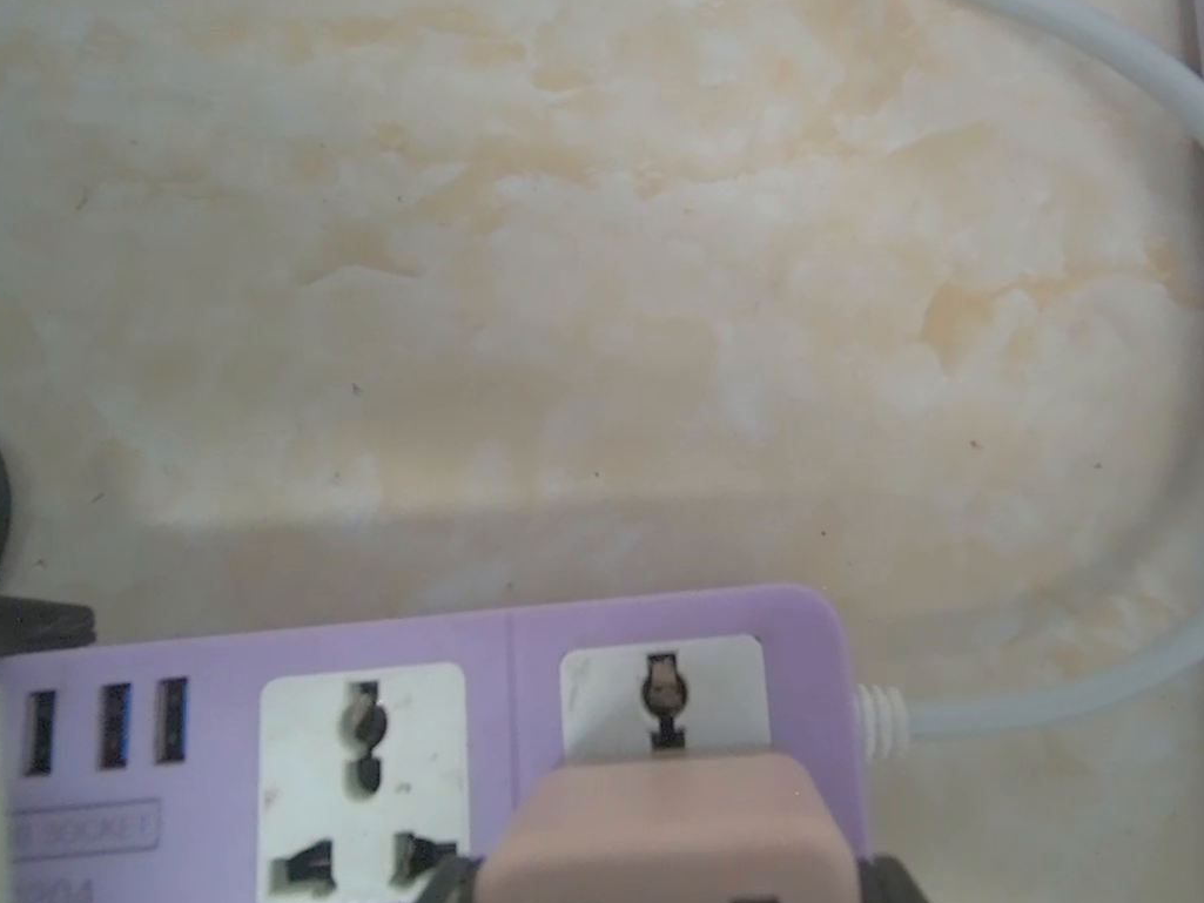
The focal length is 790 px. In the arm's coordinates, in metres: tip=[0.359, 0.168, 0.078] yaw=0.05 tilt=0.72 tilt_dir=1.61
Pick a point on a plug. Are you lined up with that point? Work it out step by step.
Plug: at (645, 869)
Going straight down, the gripper lands at: (674, 844)
Error right in the image ≈ -0.004 m
Error up in the image ≈ 0.001 m
Image right, in the arm's axes = (cos(yaw), sin(yaw)) = (cos(0.05), sin(0.05)) = (0.999, 0.050)
Image up, in the arm's axes = (-sin(yaw), cos(yaw)) = (-0.050, 0.999)
Move = error right * image right + error up * image up = -0.004 * (0.999, 0.050) + 0.001 * (-0.050, 0.999) = (-0.004, 0.001) m
Target = tip + move = (0.359, 0.168) + (-0.004, 0.001) = (0.355, 0.169) m
Length of the move = sqrt((-0.004)^2 + 0.001^2) = 0.004 m
Lined up (within 0.02 m)? 0.004 < 0.02, so yes
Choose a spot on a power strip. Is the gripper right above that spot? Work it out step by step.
Power strip: at (246, 781)
Going straight down, the gripper lands at: (674, 844)
Error right in the image ≈ -0.065 m
Error up in the image ≈ 0.001 m
Image right, in the arm's axes = (cos(yaw), sin(yaw)) = (cos(0.05), sin(0.05)) = (0.999, 0.050)
Image up, in the arm's axes = (-sin(yaw), cos(yaw)) = (-0.050, 0.999)
Move = error right * image right + error up * image up = -0.065 * (0.999, 0.050) + 0.001 * (-0.050, 0.999) = (-0.065, -0.002) m
Target = tip + move = (0.359, 0.168) + (-0.065, -0.002) = (0.294, 0.166) m
Length of the move = sqrt((-0.065)^2 + (-0.002)^2) = 0.065 m
Lined up (within 0.02 m)? 0.065 >= 0.02, so no
